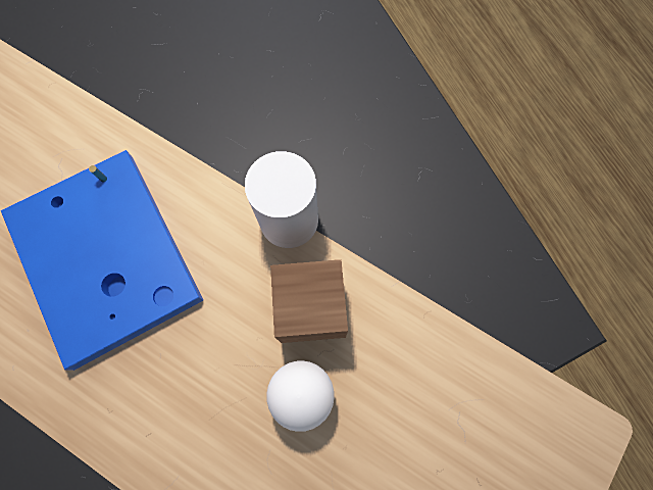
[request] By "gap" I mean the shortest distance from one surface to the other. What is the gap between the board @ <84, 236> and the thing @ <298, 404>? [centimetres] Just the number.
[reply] 8
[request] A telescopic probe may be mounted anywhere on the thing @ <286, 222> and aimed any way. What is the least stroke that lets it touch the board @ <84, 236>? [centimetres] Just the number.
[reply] 6
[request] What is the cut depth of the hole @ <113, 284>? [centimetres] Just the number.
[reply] 1
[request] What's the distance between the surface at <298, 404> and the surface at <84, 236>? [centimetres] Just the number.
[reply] 20
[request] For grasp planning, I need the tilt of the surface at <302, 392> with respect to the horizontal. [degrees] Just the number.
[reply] 9
